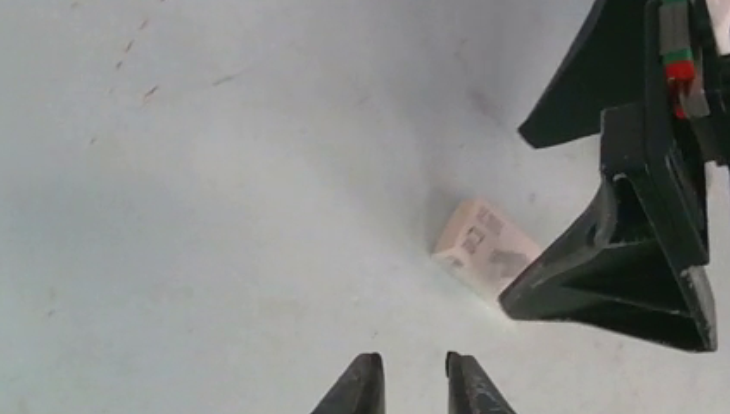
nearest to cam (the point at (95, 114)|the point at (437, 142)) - the point at (95, 114)
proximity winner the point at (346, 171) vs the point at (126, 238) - the point at (126, 238)
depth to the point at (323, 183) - 30.0 centimetres
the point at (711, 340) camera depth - 23.5 centimetres
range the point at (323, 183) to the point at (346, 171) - 1.2 centimetres
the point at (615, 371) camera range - 33.8 centimetres
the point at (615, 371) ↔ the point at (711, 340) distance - 10.9 centimetres
